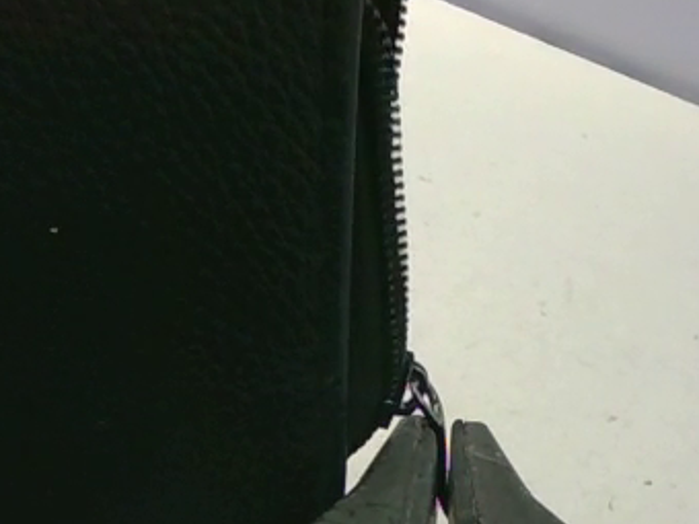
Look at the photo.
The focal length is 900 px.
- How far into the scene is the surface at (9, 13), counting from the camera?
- 11.8 cm
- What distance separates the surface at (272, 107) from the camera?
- 11.7 cm
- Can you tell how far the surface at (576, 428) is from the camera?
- 53.2 cm
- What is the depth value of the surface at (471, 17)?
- 78.3 cm
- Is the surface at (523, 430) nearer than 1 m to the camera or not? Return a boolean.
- true
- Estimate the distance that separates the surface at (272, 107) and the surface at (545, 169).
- 58.0 cm
